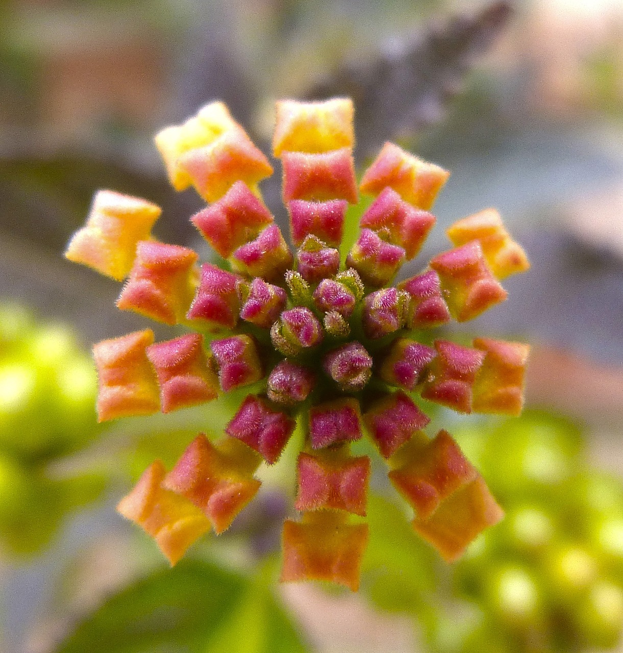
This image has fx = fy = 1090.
Side to side, the width of the flower head at pixel <306, 337> is about 2 centimeters.
In camera coordinates, the orange floret at pixel <216, 478> has a depth of 5 centimeters.
The flower head at pixel <306, 337> appears at a camera distance of 5 centimeters.
